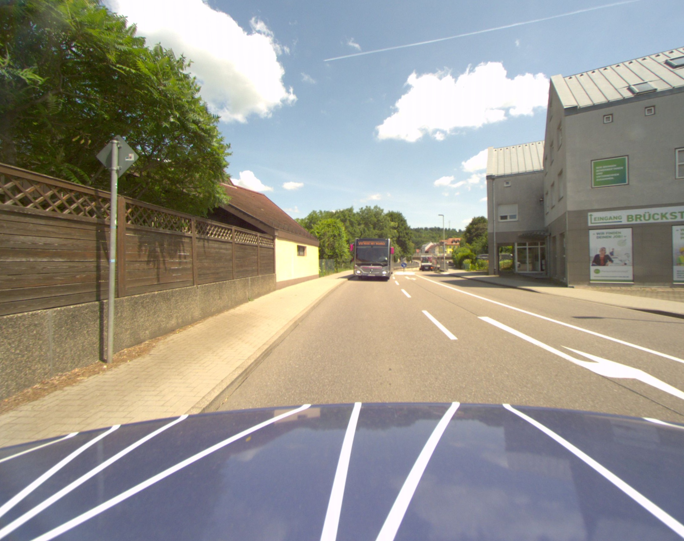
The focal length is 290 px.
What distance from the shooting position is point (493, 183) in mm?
23747

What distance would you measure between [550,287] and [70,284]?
1828cm

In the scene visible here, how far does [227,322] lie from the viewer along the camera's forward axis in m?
7.13

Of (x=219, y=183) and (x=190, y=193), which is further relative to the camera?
(x=190, y=193)

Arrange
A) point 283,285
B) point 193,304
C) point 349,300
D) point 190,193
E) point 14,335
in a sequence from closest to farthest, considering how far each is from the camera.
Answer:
point 14,335 < point 193,304 < point 190,193 < point 349,300 < point 283,285

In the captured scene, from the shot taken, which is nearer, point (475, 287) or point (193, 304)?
point (193, 304)

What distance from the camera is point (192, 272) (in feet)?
21.3

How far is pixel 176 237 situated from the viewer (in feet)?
19.7

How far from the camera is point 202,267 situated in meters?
6.82

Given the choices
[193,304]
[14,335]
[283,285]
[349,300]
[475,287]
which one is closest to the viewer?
[14,335]

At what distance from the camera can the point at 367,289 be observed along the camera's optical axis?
1521 cm

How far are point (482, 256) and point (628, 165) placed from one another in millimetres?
32092

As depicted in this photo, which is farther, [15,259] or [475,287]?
[475,287]

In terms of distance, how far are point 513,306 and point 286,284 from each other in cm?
941

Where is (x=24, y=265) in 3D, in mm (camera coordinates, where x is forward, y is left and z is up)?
(3349, 3422, 58)

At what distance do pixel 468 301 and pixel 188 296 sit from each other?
9373 millimetres

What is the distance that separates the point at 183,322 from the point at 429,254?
200ft

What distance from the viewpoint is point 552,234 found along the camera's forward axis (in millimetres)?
17750

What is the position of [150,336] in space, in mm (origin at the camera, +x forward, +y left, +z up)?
(5112, 3195, -1091)

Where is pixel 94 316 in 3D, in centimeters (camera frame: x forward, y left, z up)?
(409, 328, -60)

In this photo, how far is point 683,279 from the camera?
1125cm

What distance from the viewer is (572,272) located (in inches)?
518

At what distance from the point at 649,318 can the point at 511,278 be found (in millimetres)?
14030
